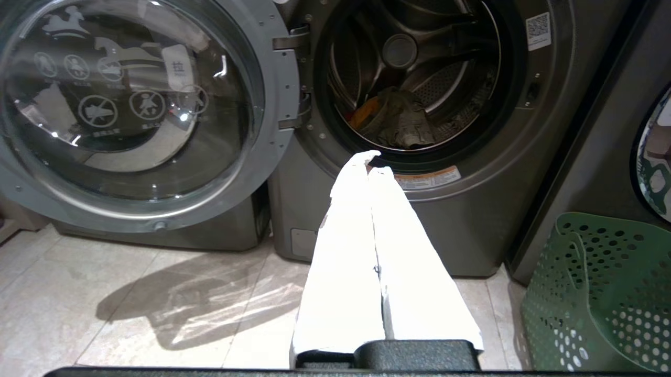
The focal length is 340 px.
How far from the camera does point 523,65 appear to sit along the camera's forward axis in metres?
0.680

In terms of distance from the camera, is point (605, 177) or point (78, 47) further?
point (605, 177)

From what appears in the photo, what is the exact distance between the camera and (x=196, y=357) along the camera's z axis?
31.89 inches

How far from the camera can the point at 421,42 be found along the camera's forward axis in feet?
3.741

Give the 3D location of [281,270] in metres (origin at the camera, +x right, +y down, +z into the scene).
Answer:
(-0.156, 0.231, 1.019)

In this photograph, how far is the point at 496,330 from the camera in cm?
88.6

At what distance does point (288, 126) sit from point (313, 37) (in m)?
0.186

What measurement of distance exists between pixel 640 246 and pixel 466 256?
0.390 metres

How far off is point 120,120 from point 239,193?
25.9 cm

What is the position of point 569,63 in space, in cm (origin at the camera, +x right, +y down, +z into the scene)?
(44.2, -24.6, 63.3)

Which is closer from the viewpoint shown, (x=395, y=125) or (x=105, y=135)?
(x=105, y=135)

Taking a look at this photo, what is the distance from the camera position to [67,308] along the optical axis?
0.909 metres

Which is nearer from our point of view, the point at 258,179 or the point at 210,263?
the point at 258,179

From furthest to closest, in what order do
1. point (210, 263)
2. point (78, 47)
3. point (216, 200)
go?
point (210, 263) > point (216, 200) > point (78, 47)

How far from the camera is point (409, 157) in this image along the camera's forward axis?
86.3 cm

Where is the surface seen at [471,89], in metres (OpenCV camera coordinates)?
(0.477, -0.363, 1.177)

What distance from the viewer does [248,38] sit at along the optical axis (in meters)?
0.578

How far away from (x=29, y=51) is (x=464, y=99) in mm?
1150

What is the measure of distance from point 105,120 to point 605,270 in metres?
1.158

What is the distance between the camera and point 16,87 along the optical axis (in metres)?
0.494

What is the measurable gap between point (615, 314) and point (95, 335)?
4.322 feet

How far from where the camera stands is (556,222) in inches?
30.25

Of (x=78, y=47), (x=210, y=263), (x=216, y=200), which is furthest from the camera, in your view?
(x=210, y=263)
